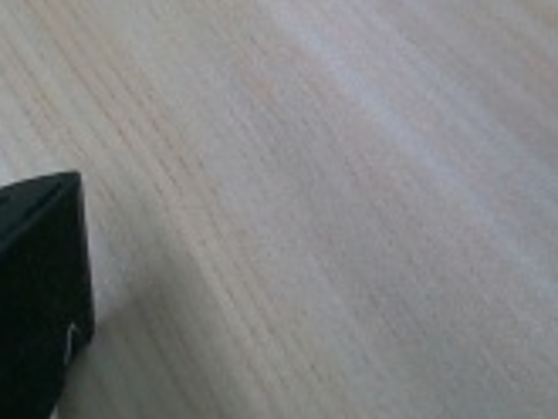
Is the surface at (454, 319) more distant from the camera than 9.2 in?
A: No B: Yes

A: No

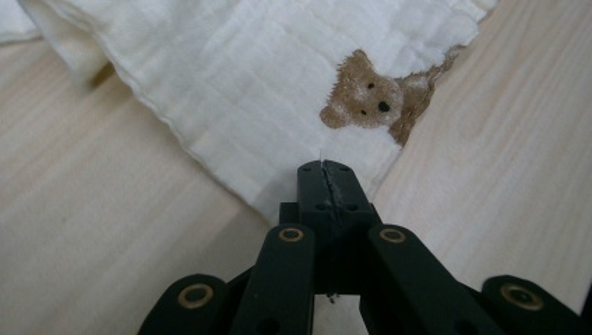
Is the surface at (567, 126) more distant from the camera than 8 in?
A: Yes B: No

B: No

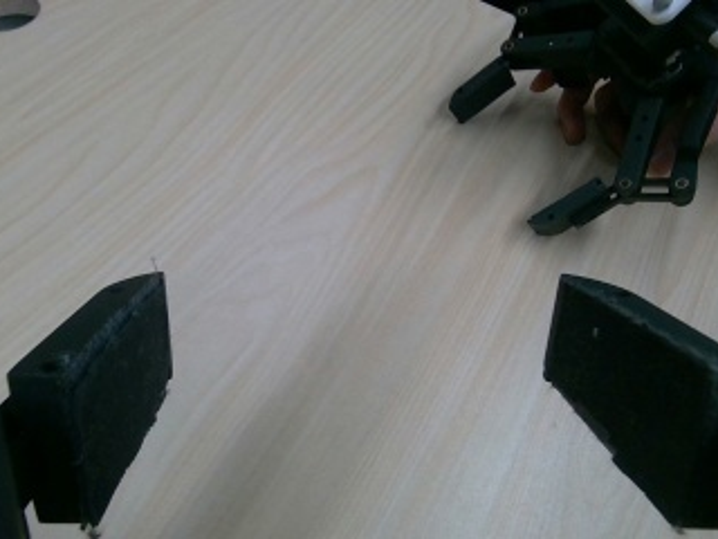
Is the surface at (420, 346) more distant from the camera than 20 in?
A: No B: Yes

A: No

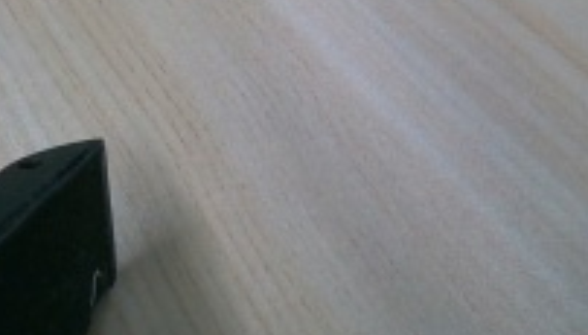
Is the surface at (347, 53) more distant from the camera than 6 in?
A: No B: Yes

A: No

